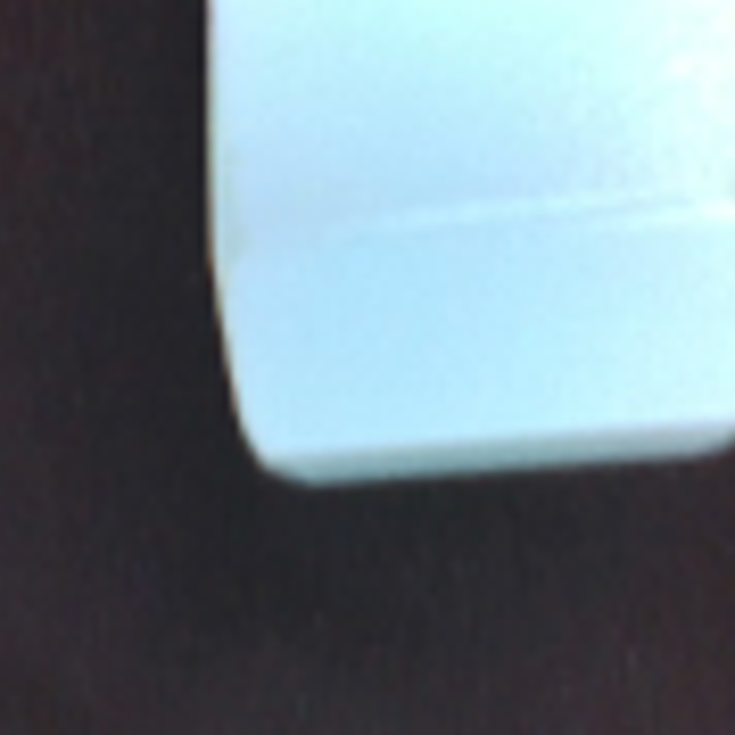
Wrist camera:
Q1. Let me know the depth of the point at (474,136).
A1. Around 10.3 centimetres.

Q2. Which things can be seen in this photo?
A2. A pale blue-white object with rounded corners and a dark surface or background are in view.

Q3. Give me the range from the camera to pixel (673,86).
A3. Around 9.9 centimetres.

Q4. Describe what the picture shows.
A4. A blurry close view shows the lower part of a smooth, pale blue-white object with rounded corners and a faint light line across it, set against a dark background.

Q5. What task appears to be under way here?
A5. No task is clear, as the photo only shows part of a pale object against a dark background.

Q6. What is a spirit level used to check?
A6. It is used to check whether a surface is perfectly horizontal or vertical.

